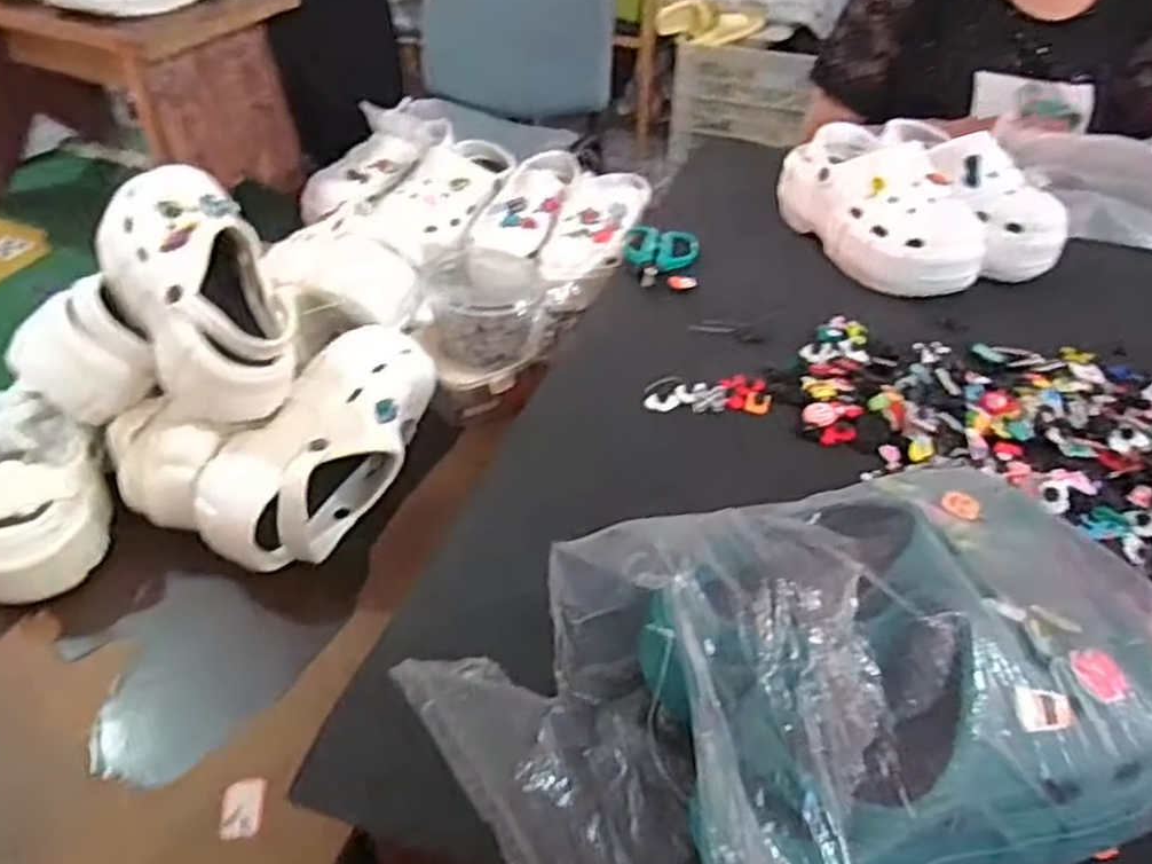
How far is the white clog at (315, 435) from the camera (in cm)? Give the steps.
Endpoints: (423, 349), (218, 555)
Physical size ≈ 25.2 cm
Size in pixels = √((423 − 218)² + (555 − 349)²) = 291 px
Focal length ≈ 830 px
Distance = focal length × physical size ÷ size in pixels = 830 × 25.2 ÷ 291 = 71.9 cm
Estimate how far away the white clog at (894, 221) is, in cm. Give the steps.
Endpoints: (781, 217), (978, 217)
Physical size ≈ 21.1 cm
Size in pixels = 978 − 781 = 197 px
Distance = focal length × physical size ÷ size in pixels = 830 × 21.1 ÷ 197 = 88.9 cm
